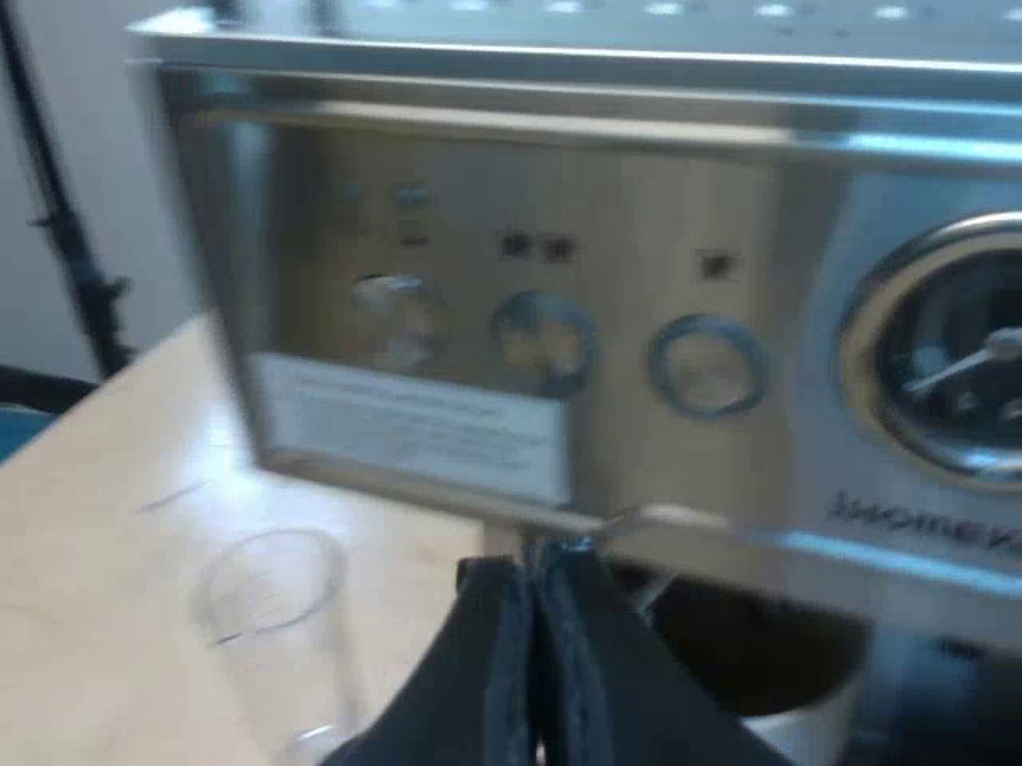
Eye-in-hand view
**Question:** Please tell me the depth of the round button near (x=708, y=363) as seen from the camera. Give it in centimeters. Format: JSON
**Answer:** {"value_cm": 16.3}

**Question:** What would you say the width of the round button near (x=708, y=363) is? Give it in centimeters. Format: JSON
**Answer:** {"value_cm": 1.9}

